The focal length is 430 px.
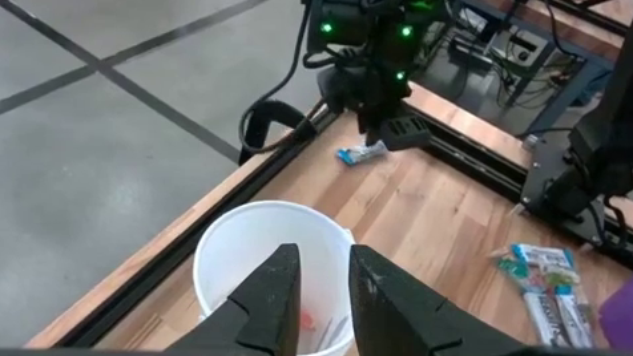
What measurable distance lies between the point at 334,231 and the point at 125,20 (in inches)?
96.10

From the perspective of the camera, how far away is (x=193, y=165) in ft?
5.733

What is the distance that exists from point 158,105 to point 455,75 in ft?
5.911

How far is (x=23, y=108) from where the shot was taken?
5.580 ft

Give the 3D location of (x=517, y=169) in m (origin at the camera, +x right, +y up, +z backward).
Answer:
(0.326, 0.013, -0.721)

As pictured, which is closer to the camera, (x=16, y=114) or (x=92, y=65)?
(x=16, y=114)

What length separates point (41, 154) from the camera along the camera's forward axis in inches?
61.65

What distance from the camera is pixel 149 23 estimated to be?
2414mm

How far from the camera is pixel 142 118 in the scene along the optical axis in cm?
185.5

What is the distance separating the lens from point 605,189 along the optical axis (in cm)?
60.4

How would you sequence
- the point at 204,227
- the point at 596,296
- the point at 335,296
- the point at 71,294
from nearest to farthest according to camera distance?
the point at 335,296 < the point at 204,227 < the point at 596,296 < the point at 71,294

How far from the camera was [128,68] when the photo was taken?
2.078m

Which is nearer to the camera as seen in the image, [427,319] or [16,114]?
[427,319]

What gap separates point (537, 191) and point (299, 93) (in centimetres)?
176.0

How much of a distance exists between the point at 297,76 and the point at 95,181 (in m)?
1.274

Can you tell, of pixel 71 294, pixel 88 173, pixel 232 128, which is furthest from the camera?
pixel 232 128

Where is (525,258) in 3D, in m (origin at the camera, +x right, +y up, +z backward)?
(0.279, -0.108, -0.590)

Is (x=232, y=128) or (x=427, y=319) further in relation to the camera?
(x=232, y=128)

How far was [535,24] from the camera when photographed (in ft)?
4.875

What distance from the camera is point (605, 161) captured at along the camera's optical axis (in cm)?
58.4

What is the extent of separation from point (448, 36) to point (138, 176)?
6.584ft

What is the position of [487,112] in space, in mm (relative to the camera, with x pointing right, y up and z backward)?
(970, 374, -2534)

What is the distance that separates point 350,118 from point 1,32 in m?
2.134
